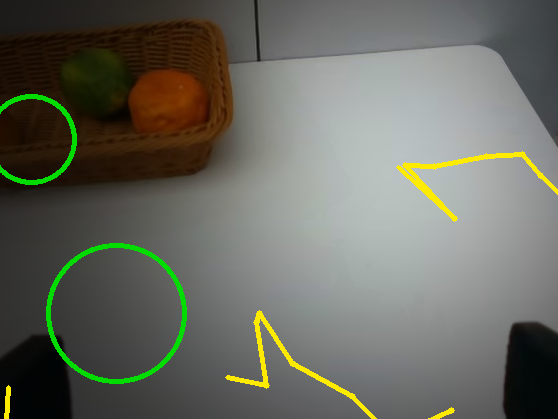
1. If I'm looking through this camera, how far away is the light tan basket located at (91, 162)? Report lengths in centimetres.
50.0 centimetres
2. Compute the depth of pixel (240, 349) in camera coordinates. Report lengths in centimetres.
41.9 centimetres
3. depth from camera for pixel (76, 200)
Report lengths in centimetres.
52.5 centimetres
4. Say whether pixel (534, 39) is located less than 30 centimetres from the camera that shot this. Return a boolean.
false
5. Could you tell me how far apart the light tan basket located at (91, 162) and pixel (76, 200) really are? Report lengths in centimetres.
4.6 centimetres
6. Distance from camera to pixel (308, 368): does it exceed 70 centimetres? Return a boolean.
false
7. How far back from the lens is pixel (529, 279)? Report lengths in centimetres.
44.9 centimetres
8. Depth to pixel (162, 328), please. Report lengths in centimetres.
43.2 centimetres
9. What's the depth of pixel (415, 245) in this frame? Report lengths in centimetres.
47.6 centimetres
